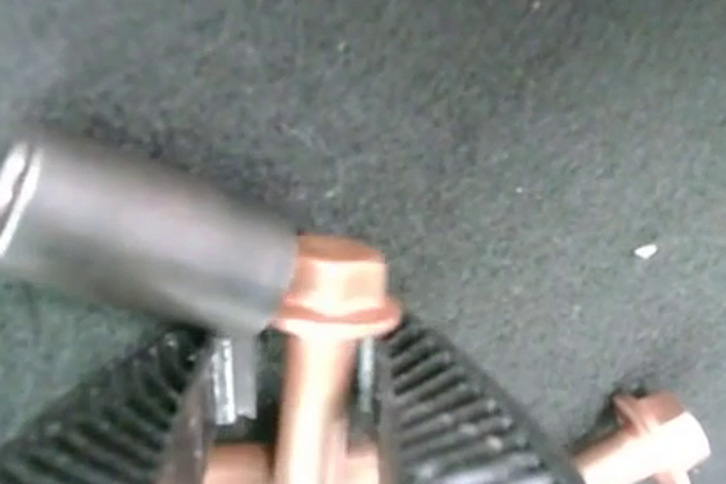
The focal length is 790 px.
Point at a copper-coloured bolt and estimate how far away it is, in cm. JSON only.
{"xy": [660, 442], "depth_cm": 16.5}
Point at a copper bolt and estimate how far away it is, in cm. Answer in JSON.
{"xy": [336, 307], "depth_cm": 10.9}
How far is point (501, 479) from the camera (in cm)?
8.3
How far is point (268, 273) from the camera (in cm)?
10.9
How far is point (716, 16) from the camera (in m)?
0.130
